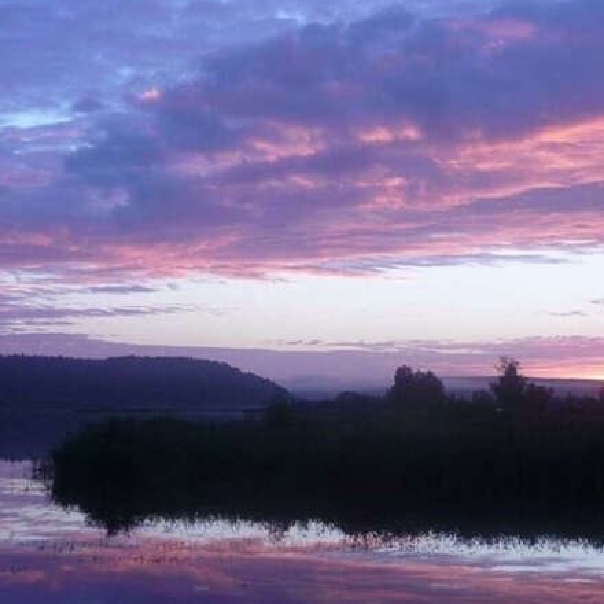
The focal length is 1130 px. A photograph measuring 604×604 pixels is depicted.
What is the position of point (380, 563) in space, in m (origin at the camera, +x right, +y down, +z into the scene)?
(1.16, 3.84, 16.56)

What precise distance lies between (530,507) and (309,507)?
187 inches

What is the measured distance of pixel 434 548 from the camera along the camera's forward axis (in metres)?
18.3

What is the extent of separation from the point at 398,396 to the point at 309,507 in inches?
1084

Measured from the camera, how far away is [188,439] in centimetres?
3039

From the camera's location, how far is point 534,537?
19.7m

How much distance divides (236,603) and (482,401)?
2739 centimetres

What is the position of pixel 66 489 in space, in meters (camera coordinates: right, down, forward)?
(-5.93, 4.72, 28.54)

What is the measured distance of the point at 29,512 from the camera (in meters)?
22.9

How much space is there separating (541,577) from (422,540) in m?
4.10

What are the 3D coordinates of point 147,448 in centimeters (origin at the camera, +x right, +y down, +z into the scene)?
(-416, 394, 3052)

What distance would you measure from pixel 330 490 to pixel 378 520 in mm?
5229

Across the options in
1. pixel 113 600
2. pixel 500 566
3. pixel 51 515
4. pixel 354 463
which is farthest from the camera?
pixel 354 463

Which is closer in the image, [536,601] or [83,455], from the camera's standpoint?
[536,601]

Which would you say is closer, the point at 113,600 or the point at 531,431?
the point at 113,600

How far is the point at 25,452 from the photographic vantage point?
4245cm

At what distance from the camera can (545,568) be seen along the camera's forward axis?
1621 cm

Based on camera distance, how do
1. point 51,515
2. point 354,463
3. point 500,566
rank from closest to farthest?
point 500,566, point 51,515, point 354,463

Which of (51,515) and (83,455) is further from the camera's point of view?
(83,455)

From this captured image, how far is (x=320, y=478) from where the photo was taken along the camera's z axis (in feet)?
91.2

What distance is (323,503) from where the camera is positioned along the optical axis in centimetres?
2521

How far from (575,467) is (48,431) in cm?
3995

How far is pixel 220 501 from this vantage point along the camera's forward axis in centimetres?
2567
